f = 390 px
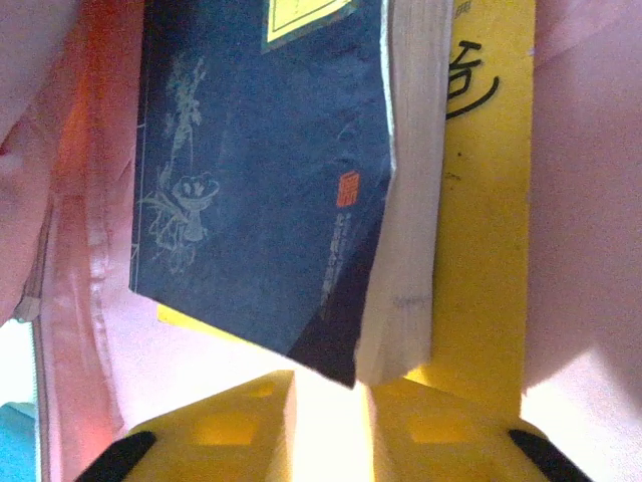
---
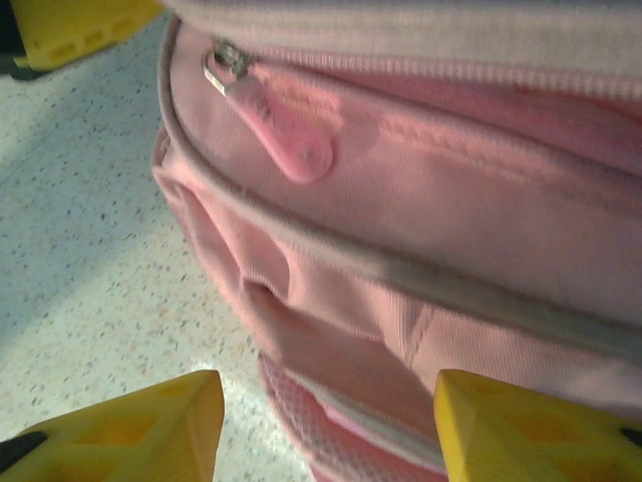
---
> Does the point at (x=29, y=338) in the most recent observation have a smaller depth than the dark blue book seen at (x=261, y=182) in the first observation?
no
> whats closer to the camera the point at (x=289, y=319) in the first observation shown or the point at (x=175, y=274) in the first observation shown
the point at (x=289, y=319) in the first observation shown
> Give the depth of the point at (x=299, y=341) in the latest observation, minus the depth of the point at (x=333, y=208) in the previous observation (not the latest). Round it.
4cm
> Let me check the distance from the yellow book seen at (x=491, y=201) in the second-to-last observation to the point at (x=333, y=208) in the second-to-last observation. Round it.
approx. 4cm
